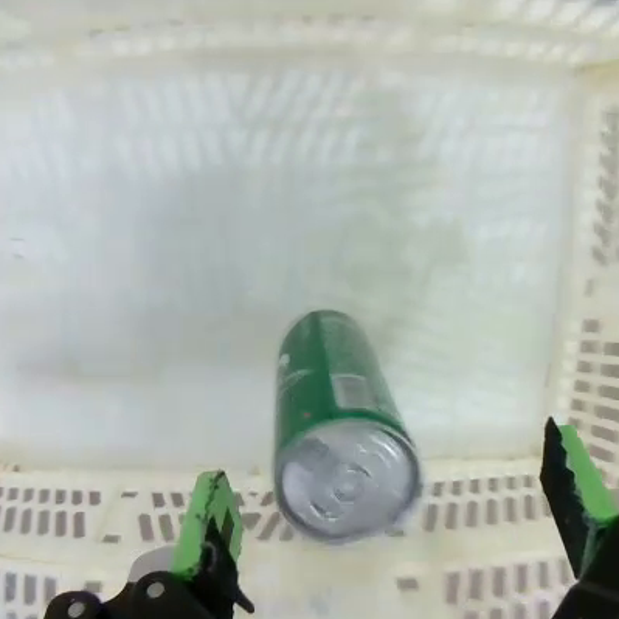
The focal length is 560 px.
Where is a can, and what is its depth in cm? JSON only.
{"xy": [348, 477], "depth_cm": 18.7}
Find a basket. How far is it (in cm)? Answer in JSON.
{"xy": [556, 162], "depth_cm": 28.5}
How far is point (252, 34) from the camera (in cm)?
22.2
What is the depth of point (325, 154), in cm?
27.1
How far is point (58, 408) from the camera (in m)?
0.300
